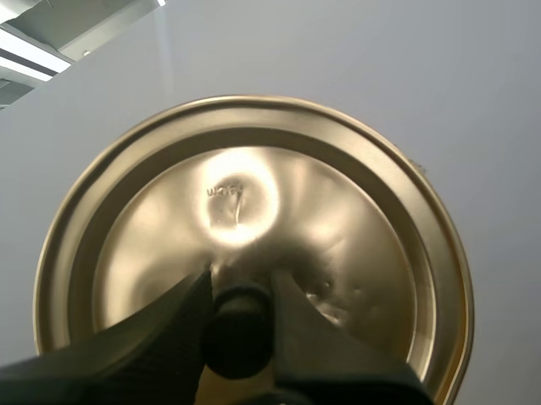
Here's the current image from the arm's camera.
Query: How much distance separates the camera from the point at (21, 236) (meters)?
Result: 0.385
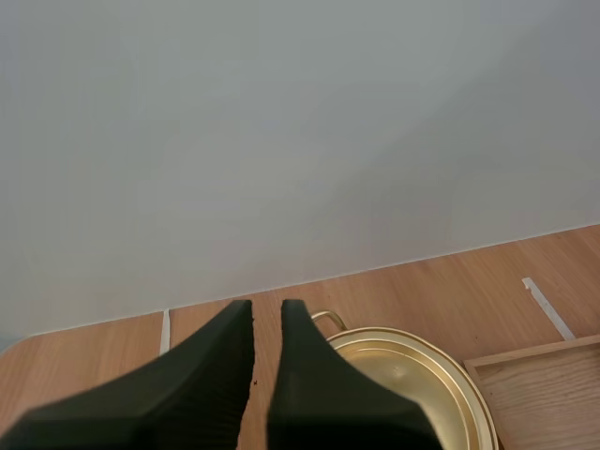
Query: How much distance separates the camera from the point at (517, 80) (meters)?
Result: 0.323
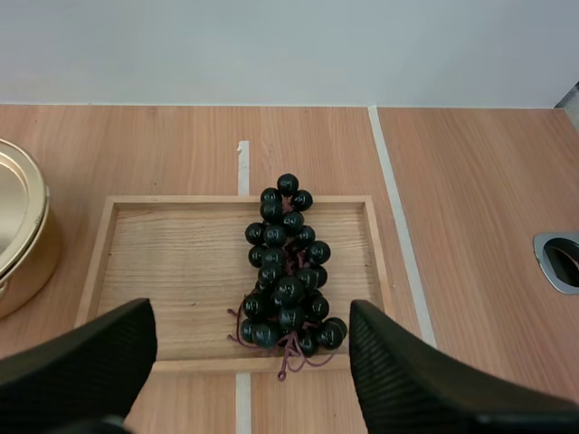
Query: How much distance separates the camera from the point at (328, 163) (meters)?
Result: 0.407
